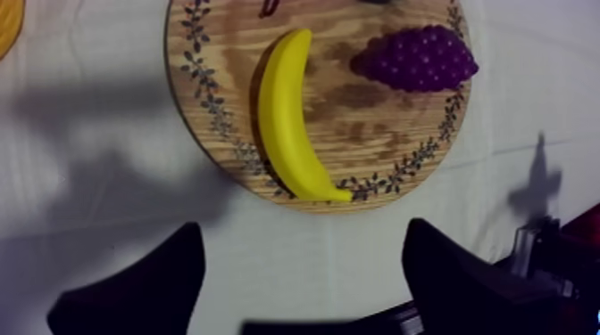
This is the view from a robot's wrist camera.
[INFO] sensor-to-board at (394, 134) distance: 35.0 centimeters
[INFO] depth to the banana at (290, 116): 27.8 centimeters
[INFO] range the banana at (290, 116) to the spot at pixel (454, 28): 25.6 centimeters
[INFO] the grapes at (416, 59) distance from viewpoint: 30.4 centimeters
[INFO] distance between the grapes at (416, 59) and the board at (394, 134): 8.3 centimeters
